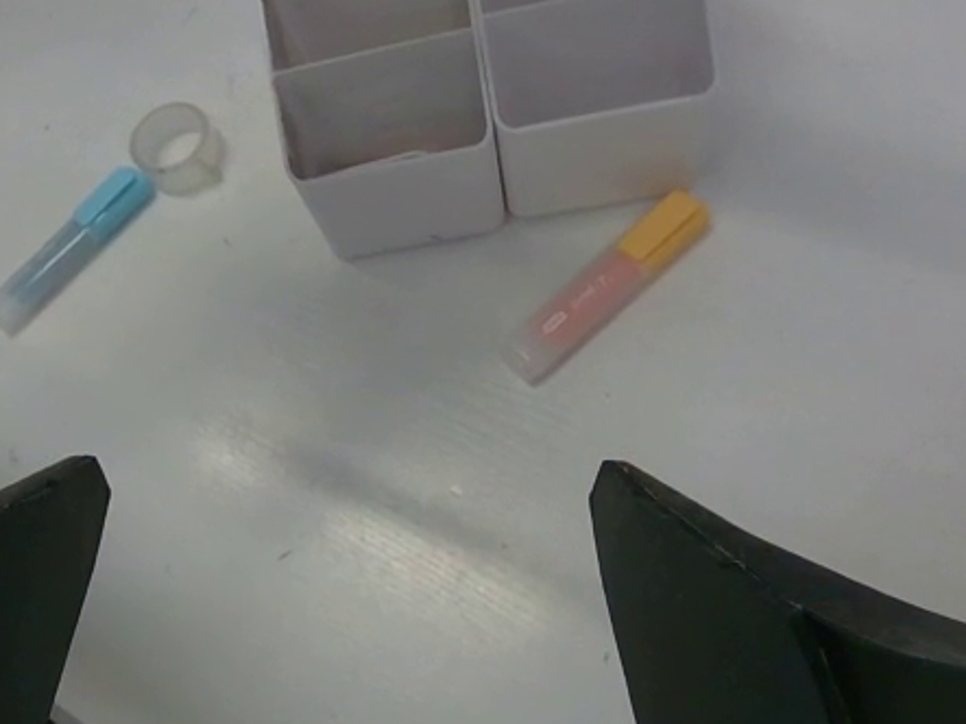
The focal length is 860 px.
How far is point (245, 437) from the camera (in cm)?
41.9
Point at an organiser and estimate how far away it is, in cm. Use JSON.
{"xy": [496, 55], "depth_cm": 37.8}
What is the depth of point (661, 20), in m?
0.369
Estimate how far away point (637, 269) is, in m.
0.392
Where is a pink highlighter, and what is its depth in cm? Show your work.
Pixel: (616, 278)
Opposite edges: (513, 369), (700, 203)
Size in pixels = √((700 - 513)² + (369 - 203)²) = 250 px
Actual size ≈ 11.5 cm
Depth = focal length · actual size / size in pixels = 860 · 11.5 / 250 = 39.6 cm
